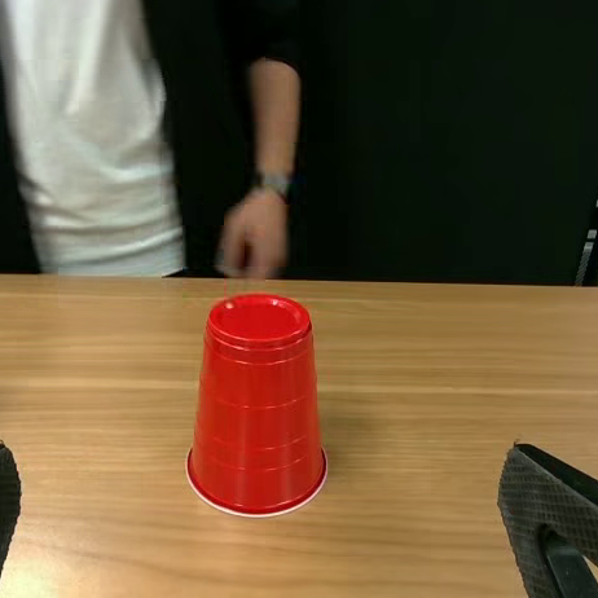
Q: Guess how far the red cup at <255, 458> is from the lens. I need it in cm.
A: Close to 29.5cm.
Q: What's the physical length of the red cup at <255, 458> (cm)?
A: I'd put the red cup at <255, 458> at 13.5cm.
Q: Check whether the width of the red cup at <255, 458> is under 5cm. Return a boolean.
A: False
